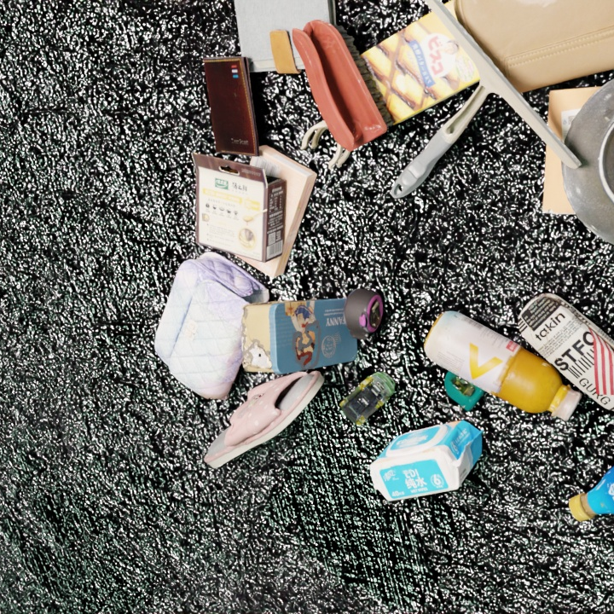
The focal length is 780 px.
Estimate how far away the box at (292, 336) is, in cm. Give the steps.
Edges: (242, 345), (357, 339)
Physical span ≈ 14.5 cm
Span in the image = sqrt((357 - 242)^2 + (345 - 339)^2) = 115 px
Depth = focal length * physical span / span in the image = 780 * 14.5 / 115 = 98.3 cm
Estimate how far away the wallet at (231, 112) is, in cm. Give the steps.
Edges: (224, 57), (236, 154)
Physical span ≈ 12.4 cm
Span in the image = sqrt((236 - 224)^2 + (154 - 57)^2) = 98 px
Depth = focal length * physical span / span in the image = 780 * 12.4 / 98 = 98.7 cm
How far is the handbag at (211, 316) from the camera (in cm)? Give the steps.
Edges: (233, 262), (184, 385)
Physical span ≈ 19.0 cm
Span in the image = sqrt((233 - 184)^2 + (385 - 262)^2) = 132 px
Depth = focal length * physical span / span in the image = 780 * 19.0 / 132 = 112.3 cm
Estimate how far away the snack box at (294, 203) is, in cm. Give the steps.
Edges: (288, 156), (250, 265)
Physical span ≈ 15.2 cm
Span in the image = sqrt((288 - 250)^2 + (265 - 156)^2) = 115 px
Depth = focal length * physical span / span in the image = 780 * 15.2 / 115 = 103.1 cm
